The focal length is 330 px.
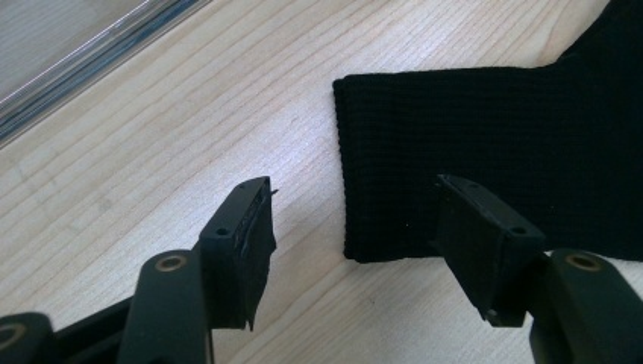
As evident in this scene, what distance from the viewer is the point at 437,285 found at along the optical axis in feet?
0.43

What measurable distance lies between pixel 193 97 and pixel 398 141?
9.0cm

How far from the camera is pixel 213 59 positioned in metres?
0.14

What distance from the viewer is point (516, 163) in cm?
13.9

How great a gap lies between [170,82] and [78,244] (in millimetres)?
78

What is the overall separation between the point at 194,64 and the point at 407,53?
94 mm

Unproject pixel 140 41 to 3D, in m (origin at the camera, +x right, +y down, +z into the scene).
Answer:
(-0.080, -0.062, 0.144)

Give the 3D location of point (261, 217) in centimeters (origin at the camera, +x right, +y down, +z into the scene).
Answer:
(-1.6, 1.0, 8.8)

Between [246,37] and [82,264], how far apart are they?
0.387 ft

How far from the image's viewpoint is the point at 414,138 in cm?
14.0

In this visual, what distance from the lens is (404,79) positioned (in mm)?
142

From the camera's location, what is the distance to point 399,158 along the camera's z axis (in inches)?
5.42

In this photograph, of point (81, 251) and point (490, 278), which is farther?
point (81, 251)

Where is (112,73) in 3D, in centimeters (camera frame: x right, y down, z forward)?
(-9.0, -4.7, 14.2)

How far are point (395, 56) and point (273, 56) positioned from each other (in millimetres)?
54

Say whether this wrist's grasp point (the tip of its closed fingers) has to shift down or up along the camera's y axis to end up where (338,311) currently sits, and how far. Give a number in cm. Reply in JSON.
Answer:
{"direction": "down", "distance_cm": 4.5}

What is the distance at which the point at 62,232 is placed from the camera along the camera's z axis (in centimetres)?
13.4

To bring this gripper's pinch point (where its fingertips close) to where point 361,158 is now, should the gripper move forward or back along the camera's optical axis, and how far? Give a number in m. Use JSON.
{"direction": "forward", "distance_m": 0.023}

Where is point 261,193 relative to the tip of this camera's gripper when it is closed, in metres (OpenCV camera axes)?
(-0.027, -0.003, -0.021)

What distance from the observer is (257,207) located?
8.6 cm

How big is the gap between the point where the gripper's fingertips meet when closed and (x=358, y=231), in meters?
0.03

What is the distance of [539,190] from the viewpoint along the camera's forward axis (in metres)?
0.14

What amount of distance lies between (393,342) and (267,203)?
0.08m
